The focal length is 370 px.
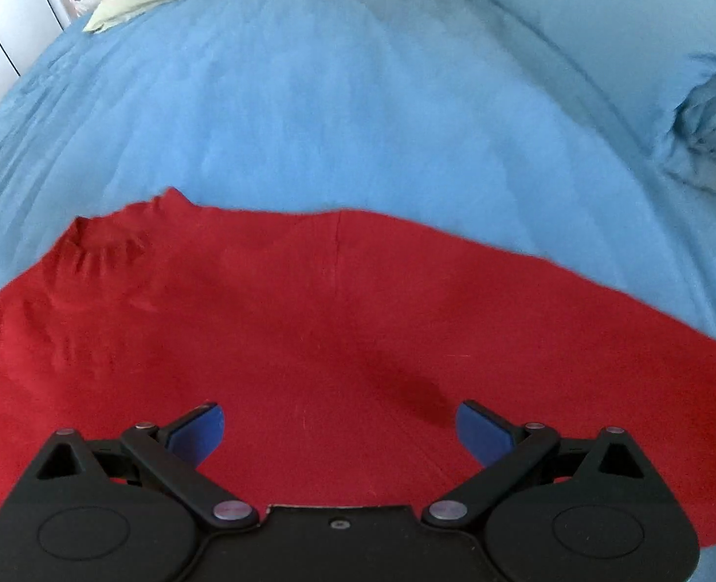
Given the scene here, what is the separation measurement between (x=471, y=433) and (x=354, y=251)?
0.109 metres

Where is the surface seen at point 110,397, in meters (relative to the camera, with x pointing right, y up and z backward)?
(-0.133, -0.054, -0.156)

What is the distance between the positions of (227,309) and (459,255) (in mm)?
123

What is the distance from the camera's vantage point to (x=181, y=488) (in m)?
0.061

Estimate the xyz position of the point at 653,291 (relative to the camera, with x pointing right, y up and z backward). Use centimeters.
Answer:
(18.5, 0.5, -17.2)

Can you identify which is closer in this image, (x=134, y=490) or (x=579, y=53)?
(x=134, y=490)

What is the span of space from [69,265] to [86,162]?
5.58 inches

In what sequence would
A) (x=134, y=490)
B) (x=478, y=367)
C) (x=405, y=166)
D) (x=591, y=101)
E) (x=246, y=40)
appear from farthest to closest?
(x=246, y=40) > (x=591, y=101) > (x=405, y=166) > (x=478, y=367) > (x=134, y=490)

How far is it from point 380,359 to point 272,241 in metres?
0.089

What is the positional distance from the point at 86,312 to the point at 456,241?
225 mm

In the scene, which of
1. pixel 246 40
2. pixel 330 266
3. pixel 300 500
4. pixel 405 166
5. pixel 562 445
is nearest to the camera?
pixel 562 445

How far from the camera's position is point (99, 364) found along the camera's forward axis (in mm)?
165

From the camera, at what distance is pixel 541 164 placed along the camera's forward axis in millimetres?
222

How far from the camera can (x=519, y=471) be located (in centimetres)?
6.9

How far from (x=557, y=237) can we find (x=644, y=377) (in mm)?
96

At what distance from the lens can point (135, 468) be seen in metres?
0.076

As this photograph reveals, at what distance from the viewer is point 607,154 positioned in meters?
0.225

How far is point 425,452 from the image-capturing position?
0.141m

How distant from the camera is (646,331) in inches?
6.25

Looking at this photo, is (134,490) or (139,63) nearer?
(134,490)

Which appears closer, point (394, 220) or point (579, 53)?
point (394, 220)

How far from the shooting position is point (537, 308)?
0.168 metres

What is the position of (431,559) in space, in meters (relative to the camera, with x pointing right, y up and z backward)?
(0.012, -0.042, -0.046)
